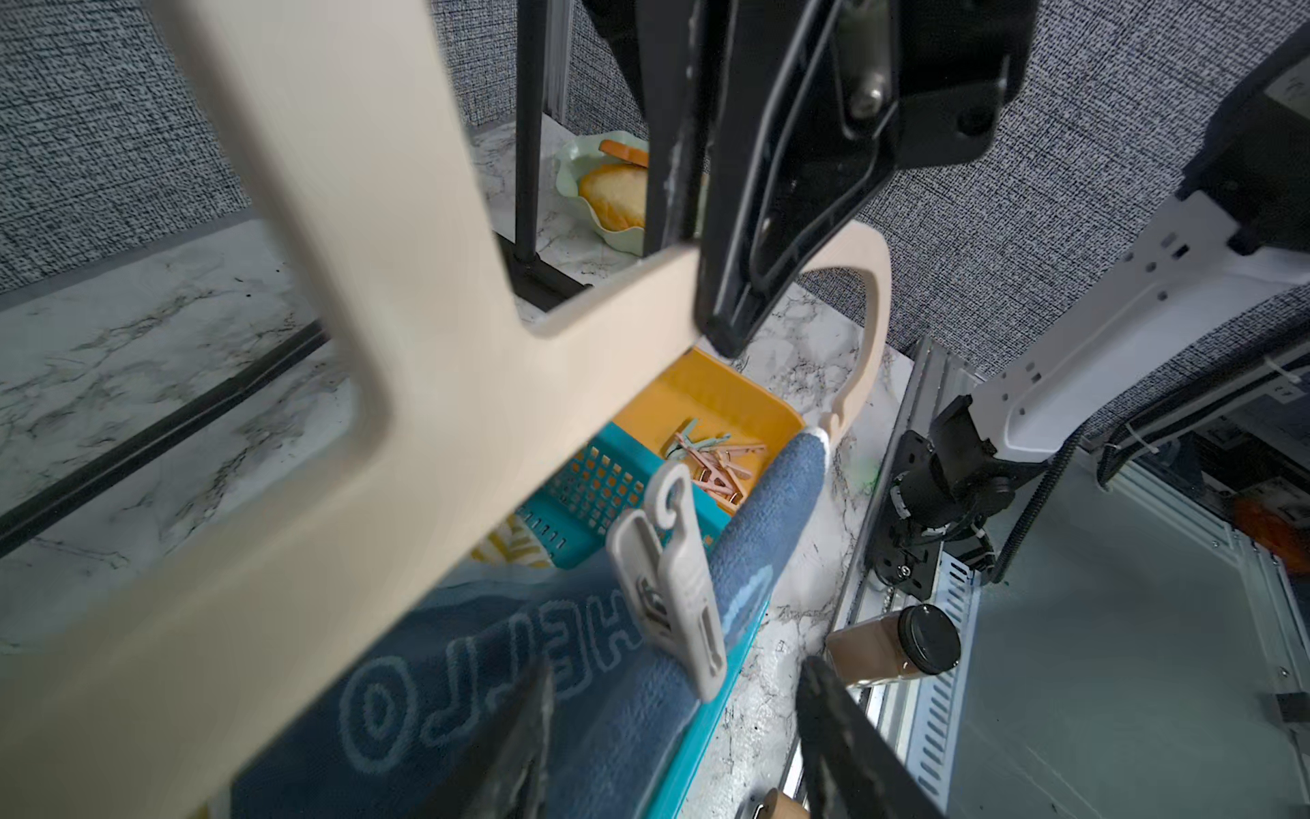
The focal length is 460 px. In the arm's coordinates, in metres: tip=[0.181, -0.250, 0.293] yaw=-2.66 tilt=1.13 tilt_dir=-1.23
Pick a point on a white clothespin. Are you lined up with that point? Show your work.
White clothespin: at (674, 589)
Going straight down, the gripper lands at: (650, 688)
Gap right in the image ~ -0.002 m
Gap up in the image ~ 0.013 m
Image right, in the arm's axes = (cos(yaw), sin(yaw)) = (cos(-2.66), sin(-2.66)) = (-0.886, -0.463)
Image up, in the arm's axes = (-sin(yaw), cos(yaw)) = (0.463, -0.886)
Move = gap right * image right + gap up * image up = -0.002 * (-0.886, -0.463) + 0.013 * (0.463, -0.886) = (0.008, -0.011) m
New position = tip + move = (0.181, -0.250) + (0.008, -0.011) = (0.189, -0.261) m
Length of the move = sqrt(0.008**2 + (-0.011)**2) = 0.014 m
Lined up (within 0.02 m)? 0.014 < 0.02, so yes
